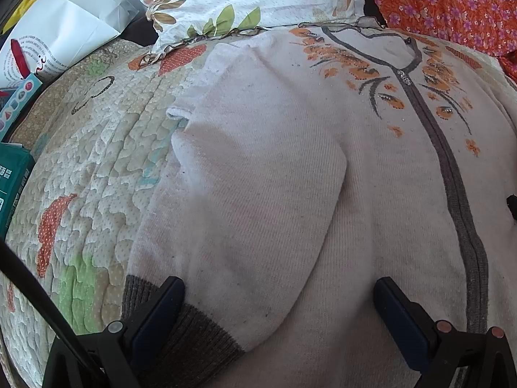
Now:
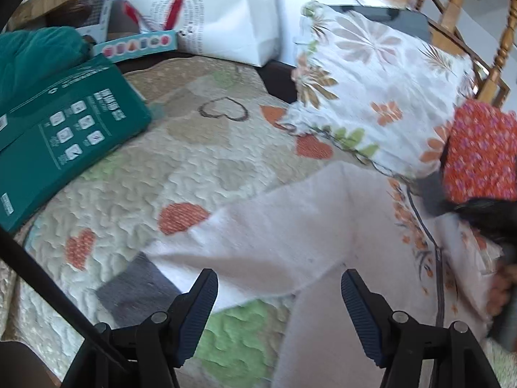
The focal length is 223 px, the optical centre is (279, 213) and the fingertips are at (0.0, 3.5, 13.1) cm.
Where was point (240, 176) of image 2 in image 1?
[94, 139]
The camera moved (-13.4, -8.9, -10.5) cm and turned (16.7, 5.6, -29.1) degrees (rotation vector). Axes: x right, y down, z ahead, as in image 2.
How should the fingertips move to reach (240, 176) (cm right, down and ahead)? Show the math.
Same point in image 1: (94, 139)
Lens distortion: too large to triangulate
Depth ≈ 31.3 cm
Right of the camera ≈ -5.6 cm
Down from the camera ≈ -5.3 cm
From the fingertips = (right, down, depth) − fingertips = (-5.6, -5.3, 31.3) − (0.0, 3.5, 13.1) = (-5.6, -8.8, 18.2) cm
Between the fingers? no
